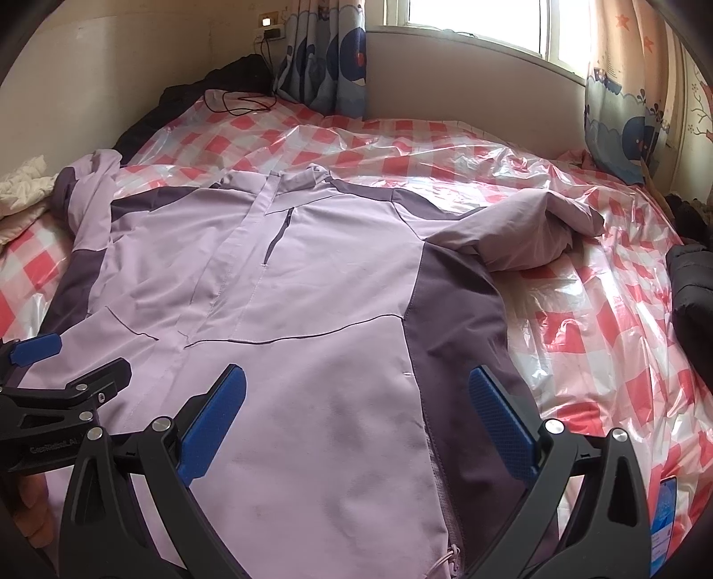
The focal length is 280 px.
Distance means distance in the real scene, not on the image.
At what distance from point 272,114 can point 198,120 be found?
23.5cm

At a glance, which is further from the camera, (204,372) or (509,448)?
(204,372)

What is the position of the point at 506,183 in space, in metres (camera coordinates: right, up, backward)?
(0.373, 0.263, -0.571)

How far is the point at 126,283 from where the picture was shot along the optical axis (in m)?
0.253

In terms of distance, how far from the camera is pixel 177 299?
0.784 feet

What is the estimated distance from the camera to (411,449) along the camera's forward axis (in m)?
0.145

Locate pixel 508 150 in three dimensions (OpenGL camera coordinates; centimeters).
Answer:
(43.8, 40.1, -62.7)

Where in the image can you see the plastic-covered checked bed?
(601, 320)

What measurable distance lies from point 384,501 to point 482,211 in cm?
28.8

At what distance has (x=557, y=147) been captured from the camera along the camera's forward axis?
0.800 metres

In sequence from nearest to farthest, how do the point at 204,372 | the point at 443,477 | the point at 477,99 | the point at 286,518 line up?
1. the point at 286,518
2. the point at 443,477
3. the point at 204,372
4. the point at 477,99

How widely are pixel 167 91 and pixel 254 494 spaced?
1.070 metres

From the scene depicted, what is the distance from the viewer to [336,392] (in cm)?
16.4

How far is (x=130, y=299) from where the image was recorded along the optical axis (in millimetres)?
220

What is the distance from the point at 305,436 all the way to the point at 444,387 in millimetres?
96

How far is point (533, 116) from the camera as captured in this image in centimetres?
74.9

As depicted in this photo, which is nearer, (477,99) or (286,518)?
(286,518)

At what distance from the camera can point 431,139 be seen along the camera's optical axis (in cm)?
70.2
